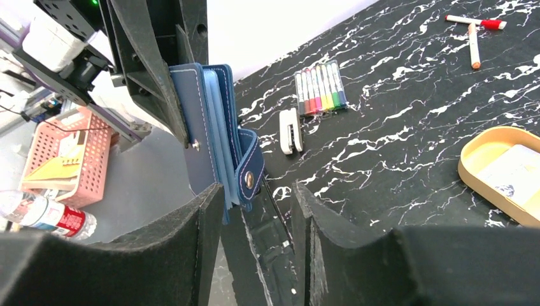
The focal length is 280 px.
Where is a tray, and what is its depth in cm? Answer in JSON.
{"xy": [474, 162], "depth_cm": 41.7}
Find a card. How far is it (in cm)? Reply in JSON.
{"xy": [518, 173], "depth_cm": 37.8}
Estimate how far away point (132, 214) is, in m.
0.641
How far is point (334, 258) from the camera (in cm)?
4.6
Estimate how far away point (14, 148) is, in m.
1.397
